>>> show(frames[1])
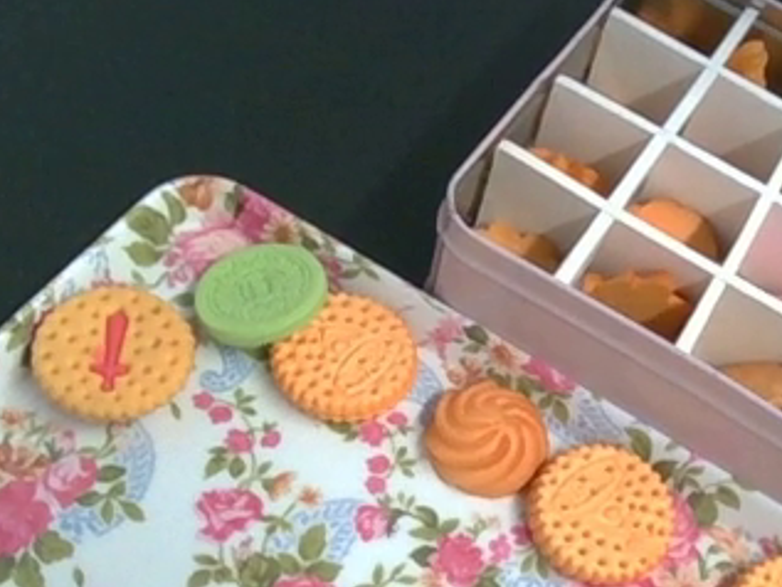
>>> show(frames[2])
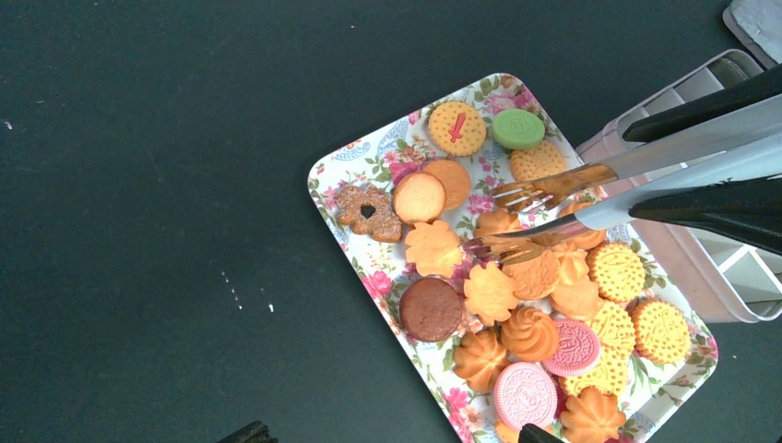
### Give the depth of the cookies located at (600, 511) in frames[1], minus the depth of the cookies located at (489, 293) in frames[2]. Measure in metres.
0.059 m

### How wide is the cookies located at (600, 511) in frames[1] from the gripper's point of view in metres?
0.049 m

